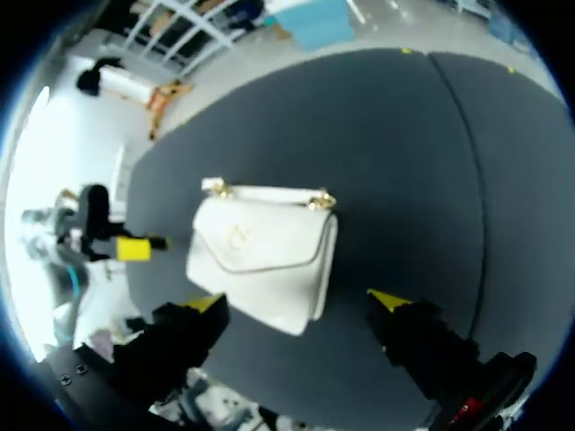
the point at (147, 254) vs the point at (300, 388) farther = point at (300, 388)
the point at (357, 321) distance from viewpoint (millimetres) = 205
deeper of the point at (375, 106) and the point at (217, 106) = point at (217, 106)
closer to viewer the point at (236, 137) vs the point at (388, 143) = point at (388, 143)
true distance the point at (375, 106) to the point at (217, 106) (millimetres) = 350
